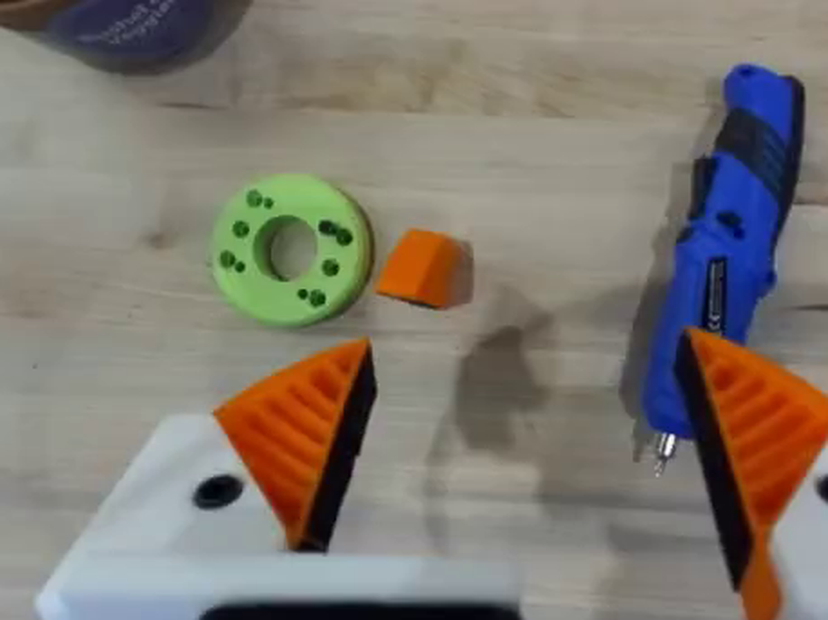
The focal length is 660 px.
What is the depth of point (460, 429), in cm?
38.7
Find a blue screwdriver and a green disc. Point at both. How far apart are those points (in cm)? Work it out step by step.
Blue screwdriver: pixel (745, 178), depth ≈ 34.6 cm
Green disc: pixel (295, 300), depth ≈ 37.6 cm
Gap in the image plane ≈ 25.3 cm
Depth gap = 37.6 − 34.6 = 3.0 cm
Total distance = √(gap in the image plane² + depth gap²) = √(25.3² + 3.0²) = 25.5 cm
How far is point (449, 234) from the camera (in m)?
0.392
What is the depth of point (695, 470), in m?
0.377
